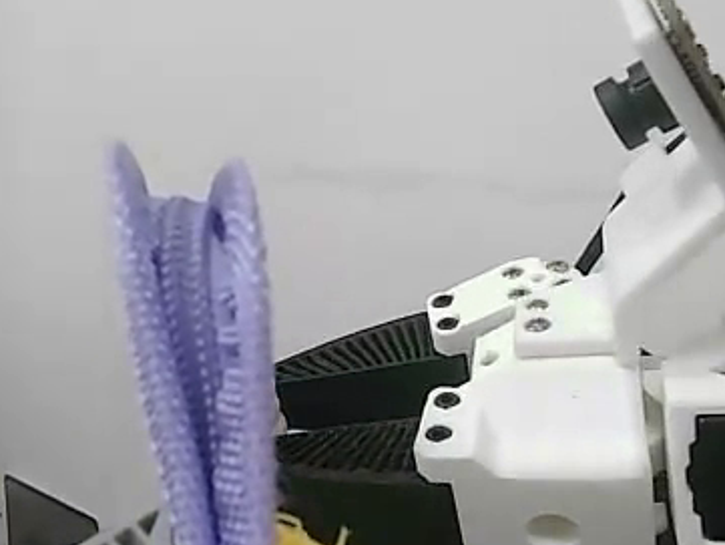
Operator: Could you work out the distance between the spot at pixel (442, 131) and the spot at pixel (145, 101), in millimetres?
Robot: 440
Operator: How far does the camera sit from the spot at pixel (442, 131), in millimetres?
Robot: 888
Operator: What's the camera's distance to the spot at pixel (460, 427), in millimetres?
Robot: 205
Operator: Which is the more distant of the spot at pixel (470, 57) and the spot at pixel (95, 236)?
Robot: spot at pixel (95, 236)
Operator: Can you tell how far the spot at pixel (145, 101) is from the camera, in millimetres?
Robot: 1139
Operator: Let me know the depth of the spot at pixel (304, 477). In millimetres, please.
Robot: 211
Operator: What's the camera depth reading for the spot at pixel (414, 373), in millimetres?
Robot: 235
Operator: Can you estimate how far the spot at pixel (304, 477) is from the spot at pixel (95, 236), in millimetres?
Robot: 1138
